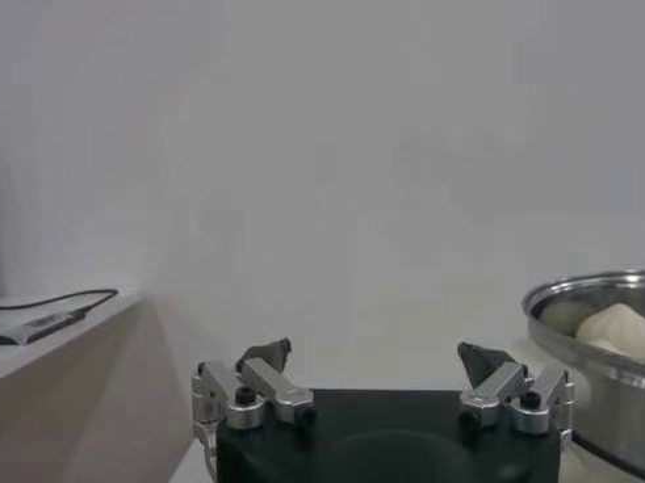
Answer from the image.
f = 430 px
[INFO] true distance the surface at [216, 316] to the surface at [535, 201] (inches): 20
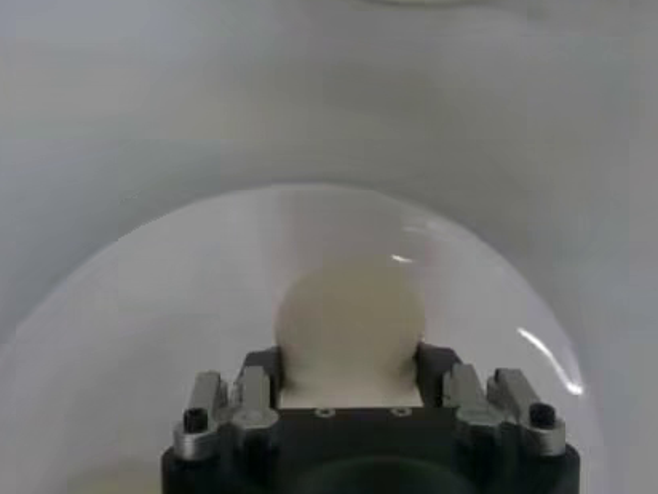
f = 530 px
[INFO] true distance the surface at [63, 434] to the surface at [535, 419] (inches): 8
